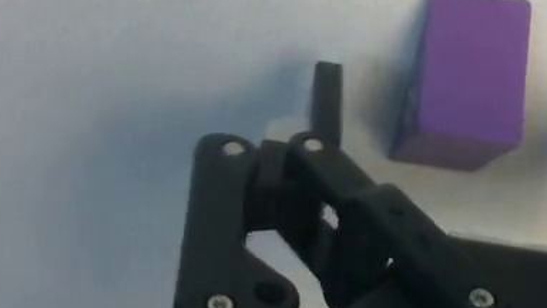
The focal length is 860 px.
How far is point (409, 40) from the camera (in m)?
0.247
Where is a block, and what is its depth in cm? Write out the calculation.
Location: (465, 76)
Opposite edges: (415, 72), (525, 89)
Size in pixels = √((525 - 415)² + (89 - 72)²) = 111 px
Real size ≈ 3.0 cm
Depth = focal length × real size / size in pixels = 860 × 3.0 / 111 = 23.2 cm
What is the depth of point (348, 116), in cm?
26.3
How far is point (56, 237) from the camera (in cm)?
29.2
